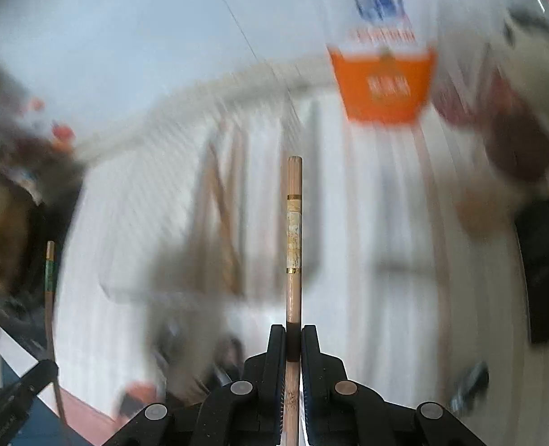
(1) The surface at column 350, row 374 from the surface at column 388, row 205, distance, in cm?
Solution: Approximately 17.3 cm.
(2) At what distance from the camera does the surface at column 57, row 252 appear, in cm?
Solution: 46.6 cm from the camera.
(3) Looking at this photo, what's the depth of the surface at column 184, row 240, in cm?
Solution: About 34.4 cm.
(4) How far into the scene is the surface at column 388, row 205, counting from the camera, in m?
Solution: It's about 0.271 m away.
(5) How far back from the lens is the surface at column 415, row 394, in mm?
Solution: It's roughly 190 mm from the lens.
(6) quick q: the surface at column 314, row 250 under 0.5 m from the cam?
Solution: yes
